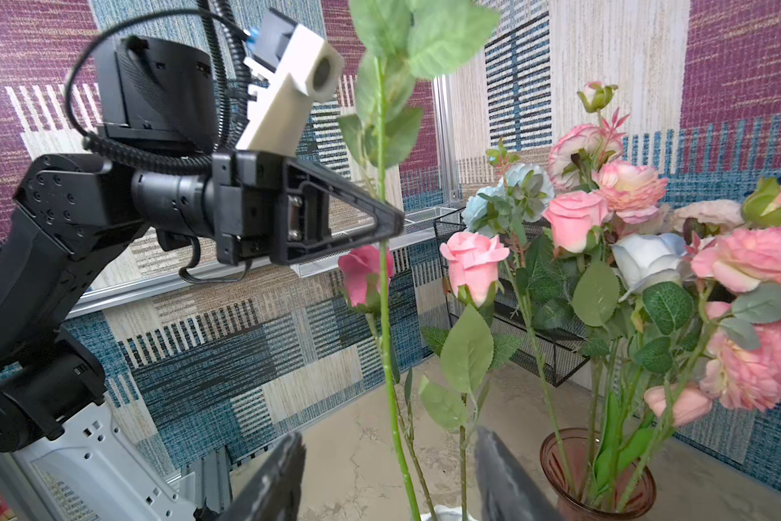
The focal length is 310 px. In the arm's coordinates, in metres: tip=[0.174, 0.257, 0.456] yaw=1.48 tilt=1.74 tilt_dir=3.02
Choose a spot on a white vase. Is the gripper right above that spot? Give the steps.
White vase: at (449, 514)
Going straight down, the gripper lands: below the image
Error right in the image ~ 0.027 m
Error up in the image ~ 0.132 m
Image right, in the arm's axes = (cos(yaw), sin(yaw)) = (cos(1.48), sin(1.48)) = (0.091, 0.996)
Image up, in the arm's axes = (-sin(yaw), cos(yaw)) = (-0.996, 0.091)
Move = error right * image right + error up * image up = 0.027 * (0.091, 0.996) + 0.132 * (-0.996, 0.091) = (-0.129, 0.039) m
New position = tip + move = (0.174, 0.257) + (-0.129, 0.039) = (0.045, 0.296) m
Length of the move = sqrt((-0.129)**2 + 0.039**2) = 0.135 m
Lined up (within 0.02 m)? 0.135 >= 0.02, so no
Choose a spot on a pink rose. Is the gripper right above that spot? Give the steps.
Pink rose: at (576, 211)
Going straight down, the gripper lands: below the image
Error right in the image ~ 0.183 m
Error up in the image ~ 0.217 m
Image right, in the arm's axes = (cos(yaw), sin(yaw)) = (cos(1.48), sin(1.48)) = (0.091, 0.996)
Image up, in the arm's axes = (-sin(yaw), cos(yaw)) = (-0.996, 0.091)
Move = error right * image right + error up * image up = 0.183 * (0.091, 0.996) + 0.217 * (-0.996, 0.091) = (-0.199, 0.202) m
New position = tip + move = (0.174, 0.257) + (-0.199, 0.202) = (-0.025, 0.459) m
Length of the move = sqrt((-0.199)**2 + 0.202**2) = 0.284 m
Lined up (within 0.02 m)? 0.284 >= 0.02, so no
